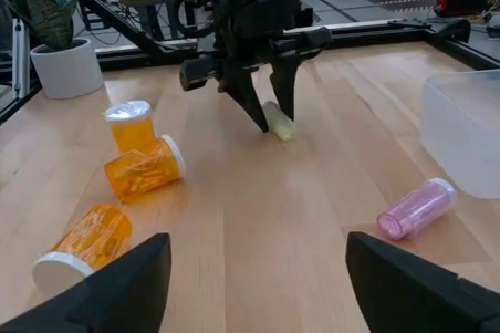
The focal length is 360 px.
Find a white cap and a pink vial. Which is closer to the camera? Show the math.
White cap: pixel (128, 112), depth ≈ 34.3 cm
Pink vial: pixel (424, 205), depth ≈ 27.4 cm
Compare the depths: 27.4 < 34.3
Closer: pink vial
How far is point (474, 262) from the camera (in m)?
0.251
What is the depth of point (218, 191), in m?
0.343
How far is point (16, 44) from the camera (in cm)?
58.7
